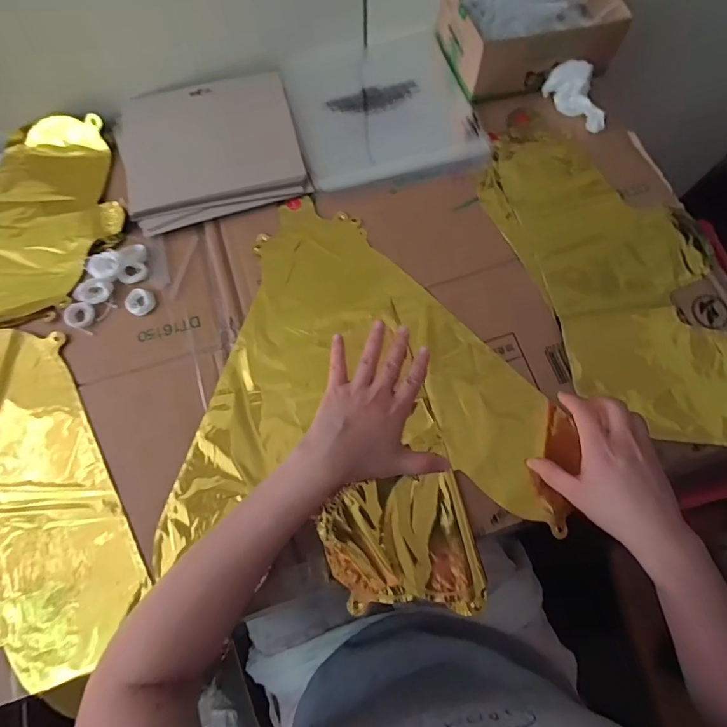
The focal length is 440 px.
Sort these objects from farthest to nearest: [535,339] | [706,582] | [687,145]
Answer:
[687,145] > [535,339] > [706,582]

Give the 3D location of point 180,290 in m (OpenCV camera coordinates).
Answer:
(-0.194, -0.078, 0.467)

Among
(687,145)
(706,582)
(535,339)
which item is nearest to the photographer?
(706,582)

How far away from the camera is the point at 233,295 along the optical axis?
46.3 cm

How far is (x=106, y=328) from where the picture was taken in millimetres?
452

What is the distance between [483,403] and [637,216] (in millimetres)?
277

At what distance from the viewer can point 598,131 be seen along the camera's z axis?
0.53m

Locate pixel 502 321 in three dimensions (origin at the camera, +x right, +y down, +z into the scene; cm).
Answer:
(14.5, -4.3, 45.8)

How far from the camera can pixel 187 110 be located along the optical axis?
1.873 feet

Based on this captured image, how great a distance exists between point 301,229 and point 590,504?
38.8cm

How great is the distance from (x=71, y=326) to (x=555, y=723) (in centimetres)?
52.7

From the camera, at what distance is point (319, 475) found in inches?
13.53

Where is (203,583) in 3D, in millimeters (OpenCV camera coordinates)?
(-114, 156, 312)

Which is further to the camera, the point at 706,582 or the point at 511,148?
the point at 511,148

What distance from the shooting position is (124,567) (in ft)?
1.26

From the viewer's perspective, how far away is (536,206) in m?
0.49

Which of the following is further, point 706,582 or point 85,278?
point 85,278

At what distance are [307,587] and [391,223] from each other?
381mm

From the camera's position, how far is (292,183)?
49.9cm

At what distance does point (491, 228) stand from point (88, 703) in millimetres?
529

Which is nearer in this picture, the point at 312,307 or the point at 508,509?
the point at 508,509

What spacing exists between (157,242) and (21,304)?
0.15m

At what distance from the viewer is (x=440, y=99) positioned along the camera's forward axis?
60.5cm
